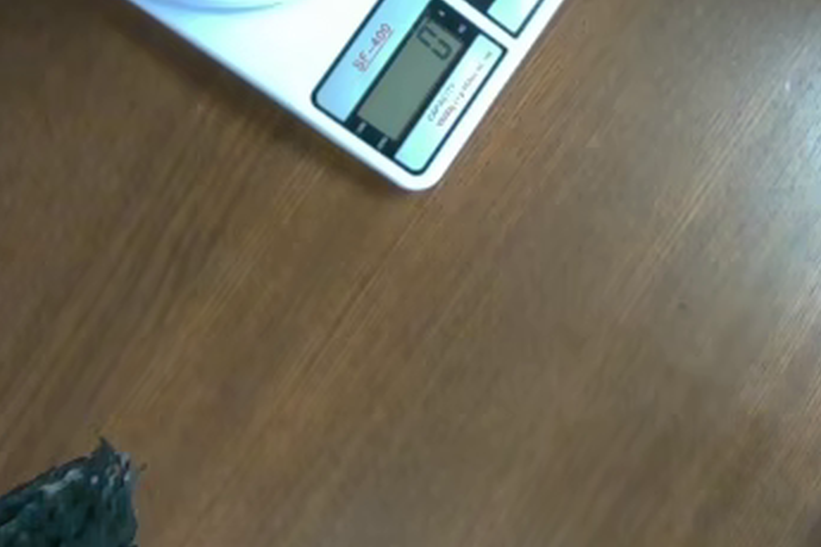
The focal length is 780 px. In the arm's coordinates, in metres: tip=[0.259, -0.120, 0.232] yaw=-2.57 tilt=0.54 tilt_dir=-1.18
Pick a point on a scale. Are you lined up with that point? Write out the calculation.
Scale: at (377, 22)
Where the gripper would land: (441, 351)
Gap right in the picture ≈ -0.030 m
Gap up in the picture ≈ 0.137 m
Picture right, in the arm's axes = (cos(yaw), sin(yaw)) = (cos(-2.57), sin(-2.57)) = (-0.841, -0.541)
Picture up, in the arm's axes = (-sin(yaw), cos(yaw)) = (0.541, -0.841)
Move = gap right × picture right + gap up × picture up = -0.030 × (-0.841, -0.541) + 0.137 × (0.541, -0.841) = (0.099, -0.099) m
Target = tip + move = (0.259, -0.120) + (0.099, -0.099) = (0.358, -0.219) m
Distance to move = √(0.099² + (-0.099)²) = 0.140 m
Lined up (within 0.02 m)? 0.140 ≥ 0.02, so no
